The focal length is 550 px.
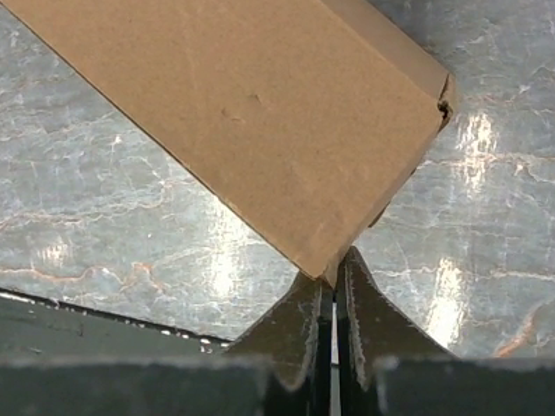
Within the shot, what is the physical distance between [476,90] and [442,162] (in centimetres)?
4.7

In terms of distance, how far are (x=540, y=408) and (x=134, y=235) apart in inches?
14.55

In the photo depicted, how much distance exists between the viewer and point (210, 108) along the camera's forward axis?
15.3 cm

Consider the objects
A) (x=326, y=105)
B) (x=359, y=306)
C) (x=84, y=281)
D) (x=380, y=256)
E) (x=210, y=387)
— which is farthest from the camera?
(x=84, y=281)

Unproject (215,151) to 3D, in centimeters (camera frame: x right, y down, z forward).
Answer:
(-1.7, -1.6, 15.4)

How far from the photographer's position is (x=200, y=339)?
0.388 meters

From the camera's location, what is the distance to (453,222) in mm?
324

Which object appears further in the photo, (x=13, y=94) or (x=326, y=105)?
(x=13, y=94)

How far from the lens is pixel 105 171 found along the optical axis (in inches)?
14.88

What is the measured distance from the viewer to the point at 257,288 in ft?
1.209

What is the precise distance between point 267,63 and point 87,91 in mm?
256

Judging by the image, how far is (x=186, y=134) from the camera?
15.6 cm

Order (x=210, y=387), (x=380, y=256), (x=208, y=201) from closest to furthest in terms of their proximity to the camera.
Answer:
(x=210, y=387) < (x=380, y=256) < (x=208, y=201)

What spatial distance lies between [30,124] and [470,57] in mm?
290

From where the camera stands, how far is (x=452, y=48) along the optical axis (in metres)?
0.302

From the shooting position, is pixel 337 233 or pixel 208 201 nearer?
pixel 337 233

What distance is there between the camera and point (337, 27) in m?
0.139

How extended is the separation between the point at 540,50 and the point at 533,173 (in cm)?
7.0

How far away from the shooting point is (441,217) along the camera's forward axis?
32.6cm

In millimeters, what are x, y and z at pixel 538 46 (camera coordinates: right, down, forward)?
(147, -91, 289)

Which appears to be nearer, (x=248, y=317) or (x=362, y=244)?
(x=362, y=244)

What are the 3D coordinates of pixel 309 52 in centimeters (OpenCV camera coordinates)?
(0.9, -4.1, 14.2)

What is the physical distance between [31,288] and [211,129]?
1.034ft
